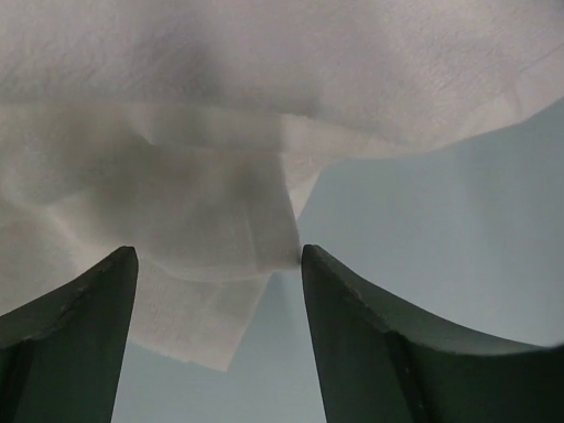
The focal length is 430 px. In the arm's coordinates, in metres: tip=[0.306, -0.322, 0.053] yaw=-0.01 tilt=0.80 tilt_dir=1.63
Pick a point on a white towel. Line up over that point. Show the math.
White towel: pixel (80, 97)
Spot straight below the gripper: (221, 248)
Gap right in the image ≈ -0.049 m
Gap up in the image ≈ 0.056 m
Image right, in the arm's axes = (cos(yaw), sin(yaw)) = (cos(-0.01), sin(-0.01)) = (1.000, -0.010)
Image up, in the arm's axes = (-sin(yaw), cos(yaw)) = (0.010, 1.000)
Move = gap right * image right + gap up * image up = -0.049 * (1.000, -0.010) + 0.056 * (0.010, 1.000) = (-0.048, 0.056) m
Target = tip + move = (0.306, -0.322) + (-0.048, 0.056) = (0.258, -0.266) m
Distance to move = sqrt((-0.048)^2 + 0.056^2) = 0.074 m
Lined up before the move (within 0.02 m)? 0.074 >= 0.02, so no
